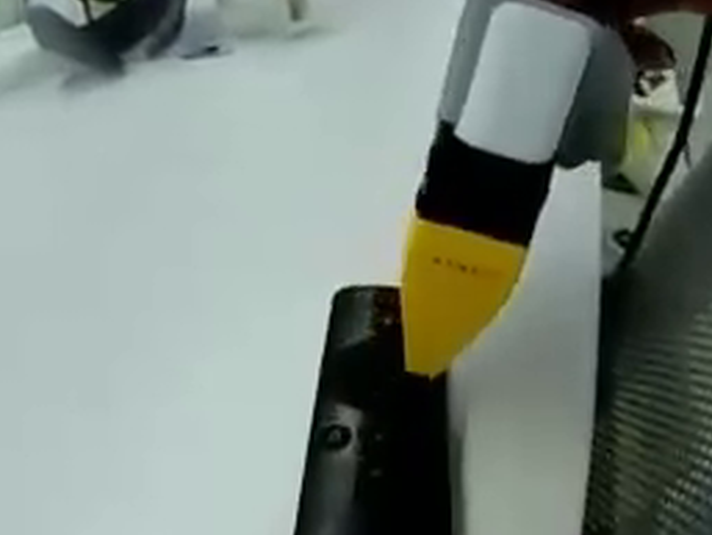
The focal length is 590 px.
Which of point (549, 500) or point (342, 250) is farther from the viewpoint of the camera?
point (342, 250)

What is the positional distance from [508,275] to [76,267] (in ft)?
0.669

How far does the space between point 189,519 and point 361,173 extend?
0.700 feet

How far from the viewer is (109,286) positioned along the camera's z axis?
239mm

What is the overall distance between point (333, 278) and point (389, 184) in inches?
3.41

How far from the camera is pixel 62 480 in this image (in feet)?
0.517

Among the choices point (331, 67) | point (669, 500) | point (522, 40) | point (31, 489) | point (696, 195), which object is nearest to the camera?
point (522, 40)

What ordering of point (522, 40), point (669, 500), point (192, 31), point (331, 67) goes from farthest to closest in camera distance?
point (192, 31) → point (331, 67) → point (669, 500) → point (522, 40)

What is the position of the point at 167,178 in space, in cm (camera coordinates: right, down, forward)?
(-10.7, -5.2, 32.1)

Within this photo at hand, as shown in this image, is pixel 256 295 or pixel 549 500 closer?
pixel 549 500

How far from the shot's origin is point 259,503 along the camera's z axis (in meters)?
0.153

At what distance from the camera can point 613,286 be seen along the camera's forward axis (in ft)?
0.723

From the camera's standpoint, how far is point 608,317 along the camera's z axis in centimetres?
21.3

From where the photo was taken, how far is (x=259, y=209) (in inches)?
11.30

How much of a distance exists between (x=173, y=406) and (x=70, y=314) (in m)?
0.076

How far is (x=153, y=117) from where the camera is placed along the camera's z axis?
408mm

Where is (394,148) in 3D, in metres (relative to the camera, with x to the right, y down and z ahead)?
(0.023, -0.071, 0.345)

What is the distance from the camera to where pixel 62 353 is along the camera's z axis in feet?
0.672

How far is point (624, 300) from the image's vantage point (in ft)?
0.673

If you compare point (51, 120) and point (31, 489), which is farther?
point (51, 120)

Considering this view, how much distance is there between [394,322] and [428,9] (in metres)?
0.660

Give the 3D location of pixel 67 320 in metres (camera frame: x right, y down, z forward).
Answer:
(-0.119, 0.019, 0.221)

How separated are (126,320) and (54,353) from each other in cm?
3.2
